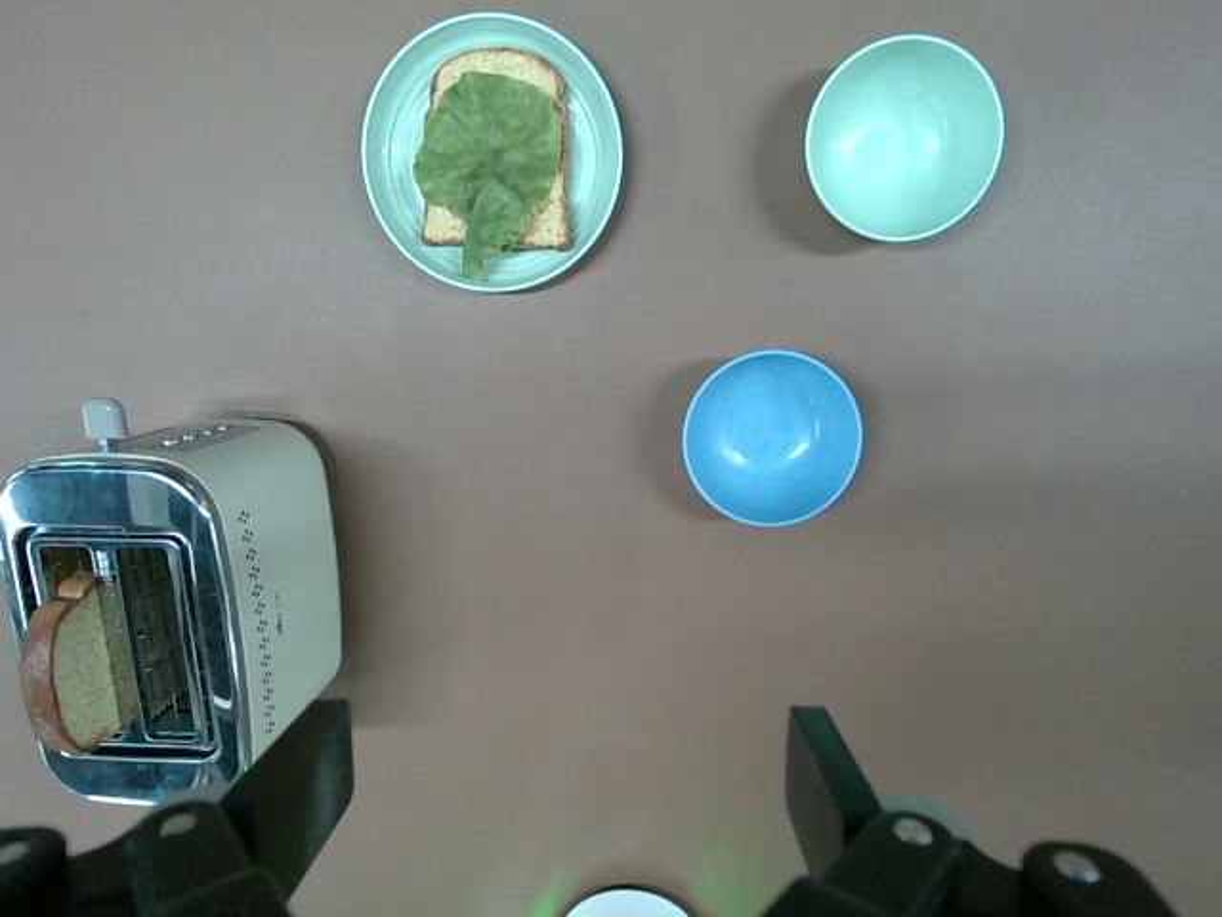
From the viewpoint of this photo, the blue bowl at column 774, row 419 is 59.6 centimetres away.
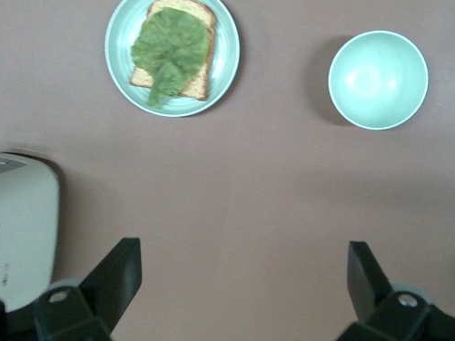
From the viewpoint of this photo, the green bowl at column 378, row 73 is 51.9 centimetres away.
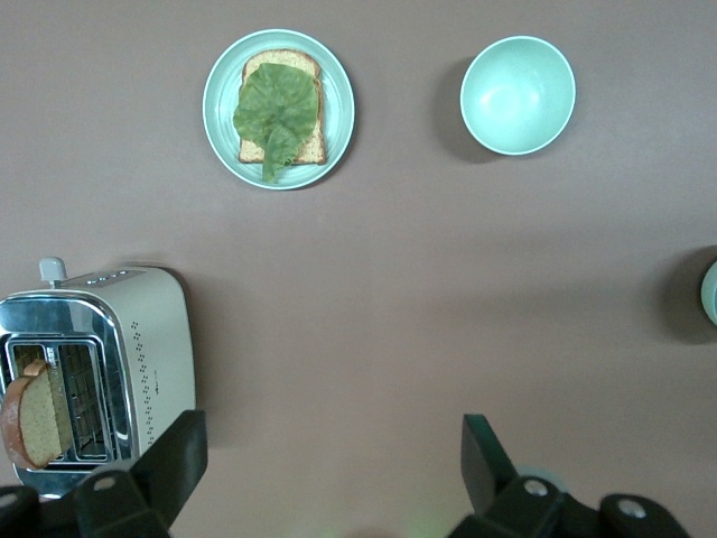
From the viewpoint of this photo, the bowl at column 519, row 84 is 54.7 centimetres away.
